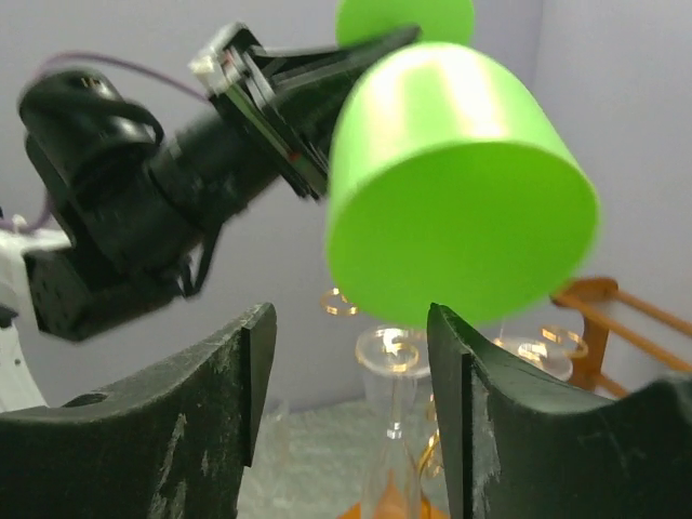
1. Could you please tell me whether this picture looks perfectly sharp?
No, the picture looks somewhat soft and blurry.
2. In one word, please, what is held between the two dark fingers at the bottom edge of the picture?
Nothing
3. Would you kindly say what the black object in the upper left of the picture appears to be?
It appears to be part of another robot arm.
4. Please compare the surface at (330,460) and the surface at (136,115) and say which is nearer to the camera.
the surface at (136,115)
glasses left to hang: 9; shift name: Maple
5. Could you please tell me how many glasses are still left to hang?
9 glasses
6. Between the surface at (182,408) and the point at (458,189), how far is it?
88 millimeters
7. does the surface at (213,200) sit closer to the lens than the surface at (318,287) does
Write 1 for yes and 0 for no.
1
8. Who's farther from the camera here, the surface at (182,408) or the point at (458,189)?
the point at (458,189)
